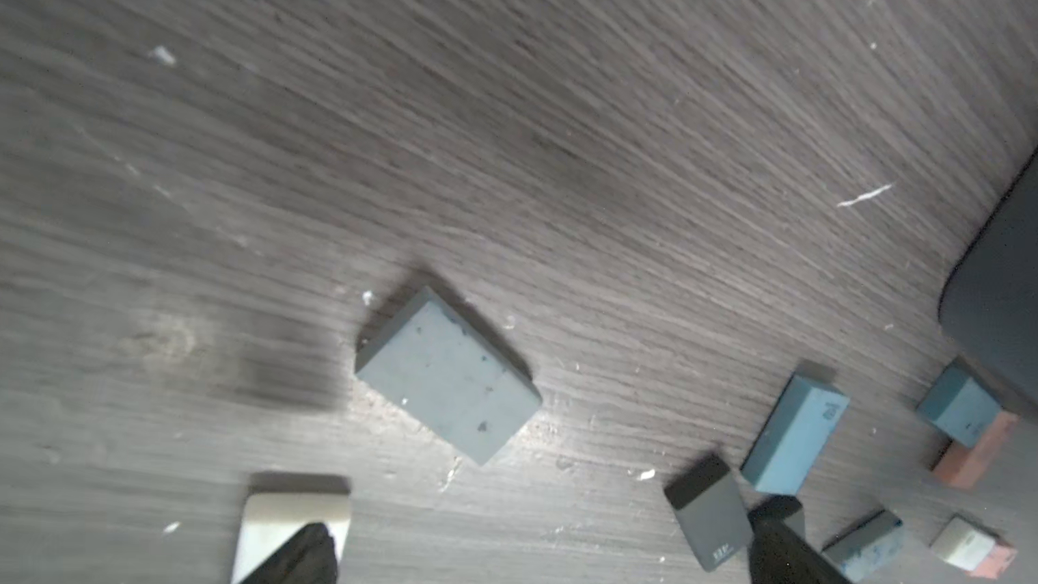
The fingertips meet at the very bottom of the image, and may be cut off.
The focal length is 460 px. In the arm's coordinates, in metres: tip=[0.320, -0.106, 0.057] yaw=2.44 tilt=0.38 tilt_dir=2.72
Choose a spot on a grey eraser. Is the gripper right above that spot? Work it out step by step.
Grey eraser: pixel (448, 375)
Spot straight below the gripper: (489, 449)
Error right in the image ≈ -0.009 m
Error up in the image ≈ 0.023 m
Image right, in the arm's axes = (cos(yaw), sin(yaw)) = (cos(2.44), sin(2.44)) = (-0.764, 0.645)
Image up, in the arm's axes = (-sin(yaw), cos(yaw)) = (-0.645, -0.764)
Move = error right * image right + error up * image up = -0.009 * (-0.764, 0.645) + 0.023 * (-0.645, -0.764) = (-0.008, -0.023) m
Goal = tip + move = (0.320, -0.106) + (-0.008, -0.023) = (0.312, -0.129) m
Length of the move = sqrt((-0.008)^2 + (-0.023)^2) = 0.024 m
Lined up (within 0.02 m)? 0.024 >= 0.02, so no
